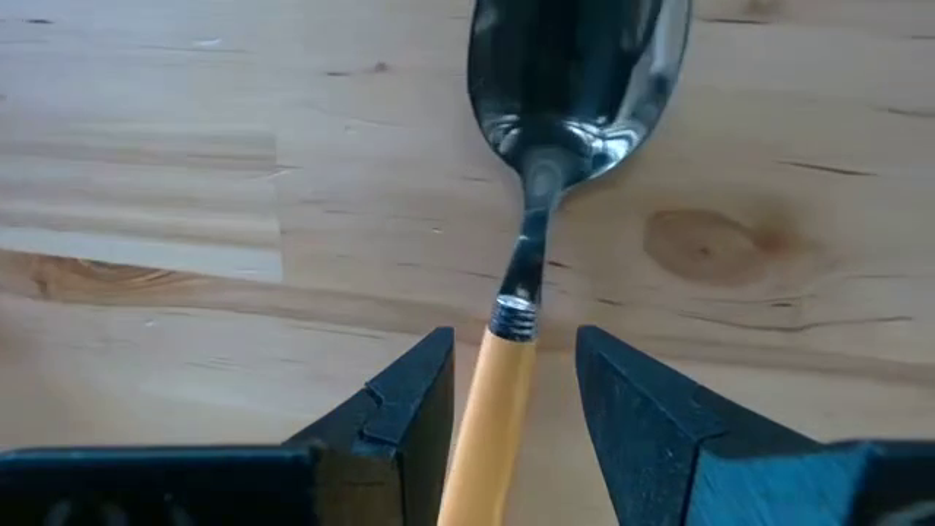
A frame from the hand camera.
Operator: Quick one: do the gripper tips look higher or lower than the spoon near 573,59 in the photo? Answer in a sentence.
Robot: The gripper tips are lower in the photo.
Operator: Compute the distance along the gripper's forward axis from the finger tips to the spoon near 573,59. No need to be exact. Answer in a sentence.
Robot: Looking down the gripper's axis, the fingertips are behind the spoon near 573,59 by 1 centimeter.
